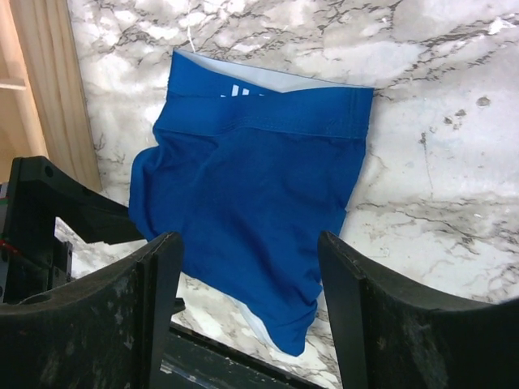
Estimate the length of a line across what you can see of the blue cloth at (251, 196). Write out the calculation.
True span ≈ 15.5 cm
Edges: (135, 161), (342, 224)
Span in pixels = √((342 - 135)² + (224 - 161)²) = 216 px
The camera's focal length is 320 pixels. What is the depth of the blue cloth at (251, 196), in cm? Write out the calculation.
Depth = focal length × true span / span in pixels = 320 × 15.5 / 216 = 23.0 cm
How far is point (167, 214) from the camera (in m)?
0.23
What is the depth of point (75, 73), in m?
0.30
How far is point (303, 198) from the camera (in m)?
0.22
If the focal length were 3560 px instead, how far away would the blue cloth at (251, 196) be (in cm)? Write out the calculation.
Depth = focal length × true span / span in pixels = 3560 × 15.5 / 216 = 255.5 cm
